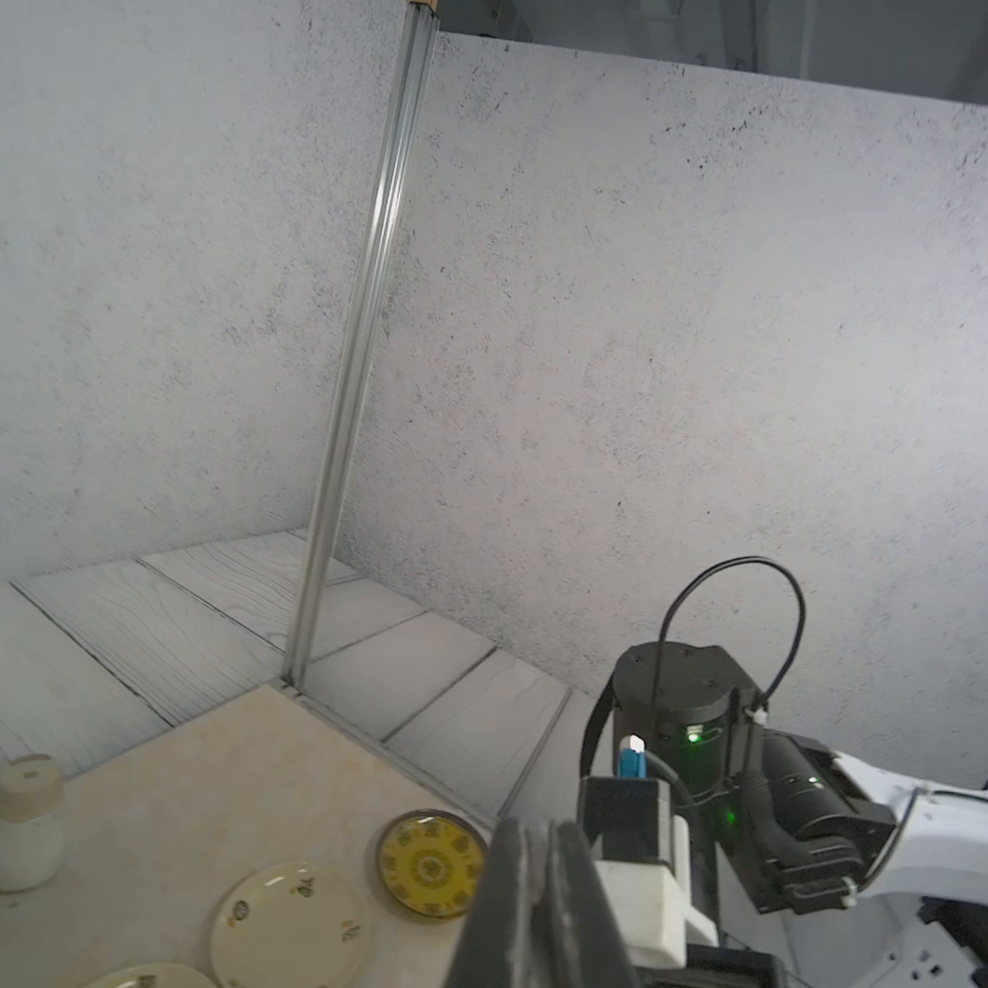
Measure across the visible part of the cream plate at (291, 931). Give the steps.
Real size: about 15.1 cm
Opposite edges: (215, 924), (368, 924)
Size in pixels = 368 - 215 = 153 px
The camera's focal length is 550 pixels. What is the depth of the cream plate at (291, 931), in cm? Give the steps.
Depth = focal length * real size / size in pixels = 550 * 15.1 / 153 = 54.3 cm
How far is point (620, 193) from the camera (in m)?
0.664
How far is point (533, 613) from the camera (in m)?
0.787
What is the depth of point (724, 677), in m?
0.266
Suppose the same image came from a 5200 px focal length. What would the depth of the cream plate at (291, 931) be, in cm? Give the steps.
Depth = focal length * real size / size in pixels = 5200 * 15.1 / 153 = 513.2 cm
